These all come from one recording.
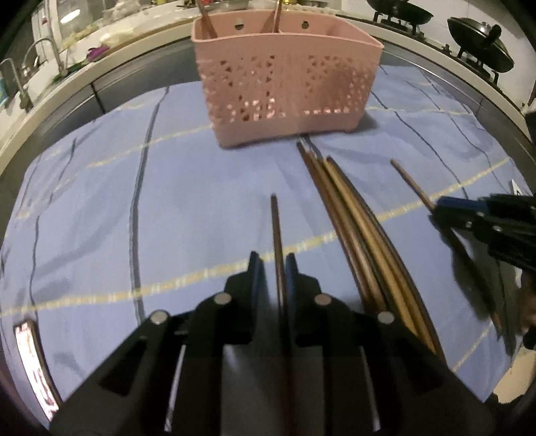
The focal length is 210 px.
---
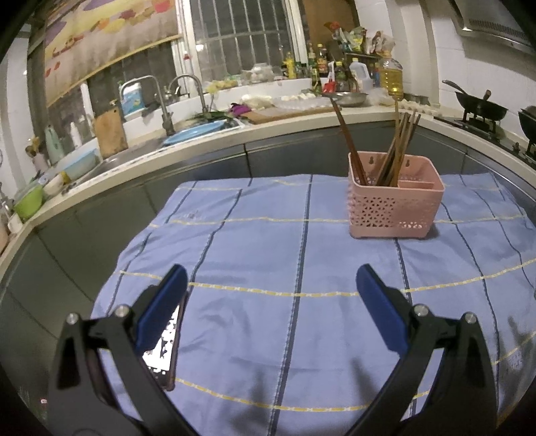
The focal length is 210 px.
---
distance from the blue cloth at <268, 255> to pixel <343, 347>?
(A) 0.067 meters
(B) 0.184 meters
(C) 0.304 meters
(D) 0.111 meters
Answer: B
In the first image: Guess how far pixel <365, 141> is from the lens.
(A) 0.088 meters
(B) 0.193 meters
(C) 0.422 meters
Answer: B
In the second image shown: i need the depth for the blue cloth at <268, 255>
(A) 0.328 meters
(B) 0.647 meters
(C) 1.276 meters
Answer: A
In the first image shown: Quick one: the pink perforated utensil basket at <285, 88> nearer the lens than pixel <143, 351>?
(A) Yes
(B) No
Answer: B
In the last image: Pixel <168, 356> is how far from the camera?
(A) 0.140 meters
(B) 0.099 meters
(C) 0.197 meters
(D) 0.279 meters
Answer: C
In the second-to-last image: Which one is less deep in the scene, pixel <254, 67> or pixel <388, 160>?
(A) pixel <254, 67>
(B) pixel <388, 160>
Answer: A
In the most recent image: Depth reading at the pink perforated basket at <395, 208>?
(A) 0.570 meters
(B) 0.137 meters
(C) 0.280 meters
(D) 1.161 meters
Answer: C
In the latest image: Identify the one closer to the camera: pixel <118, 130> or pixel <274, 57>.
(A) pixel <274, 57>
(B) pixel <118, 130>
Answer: B
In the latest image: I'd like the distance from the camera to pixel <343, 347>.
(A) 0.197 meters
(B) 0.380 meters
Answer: A
